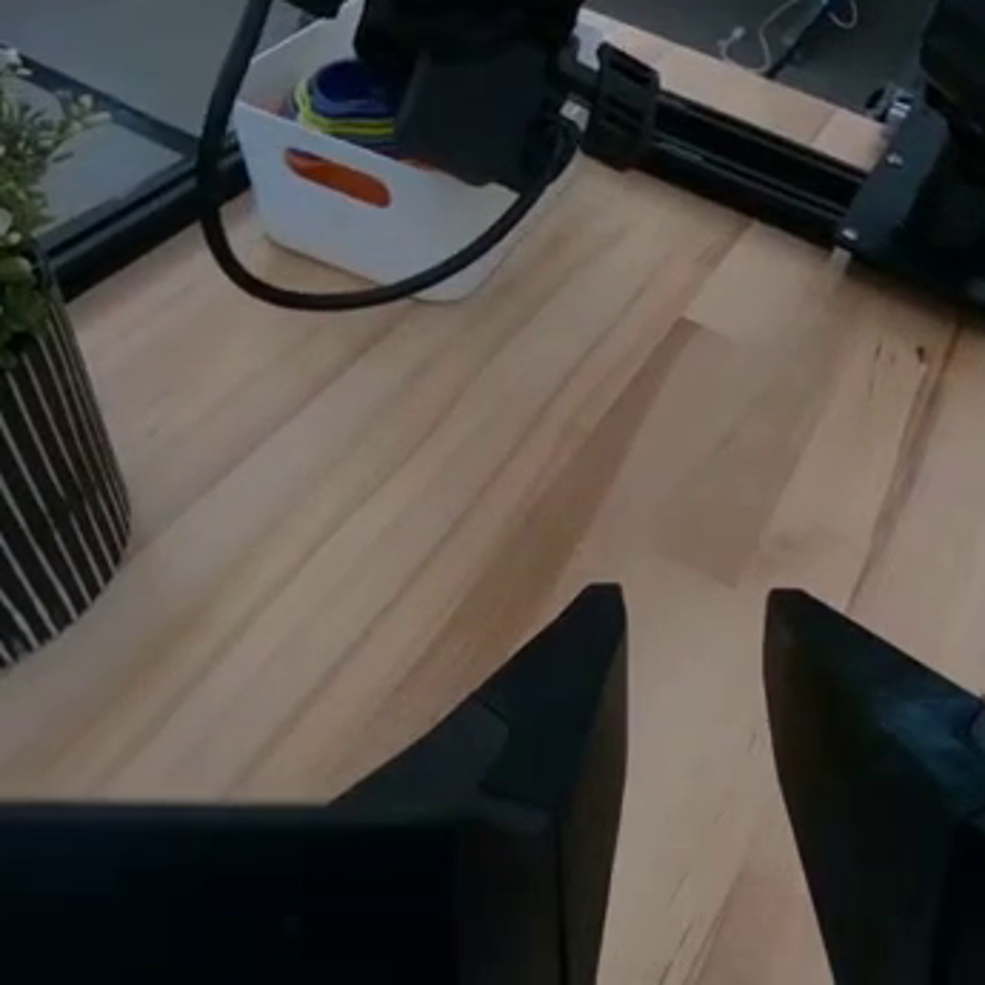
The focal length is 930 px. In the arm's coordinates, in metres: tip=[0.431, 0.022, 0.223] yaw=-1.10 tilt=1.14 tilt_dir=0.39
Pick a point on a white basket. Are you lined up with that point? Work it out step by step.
White basket: pixel (381, 201)
Spot straight below the gripper: below the image
Offset right in the image: about -0.105 m
Offset up in the image: about 0.343 m
Image right, in the arm's axes = (cos(yaw), sin(yaw)) = (cos(-1.10), sin(-1.10)) = (0.454, -0.891)
Image up, in the arm's axes = (-sin(yaw), cos(yaw)) = (0.891, 0.454)
Move = offset right * image right + offset up * image up = -0.105 * (0.454, -0.891) + 0.343 * (0.891, 0.454) = (0.258, 0.249) m
Target = tip + move = (0.431, 0.022) + (0.258, 0.249) = (0.689, 0.271) m
Distance to move = sqrt(0.258^2 + 0.249^2) = 0.359 m
Lined up (within 0.02 m)? 0.359 >= 0.02, so no
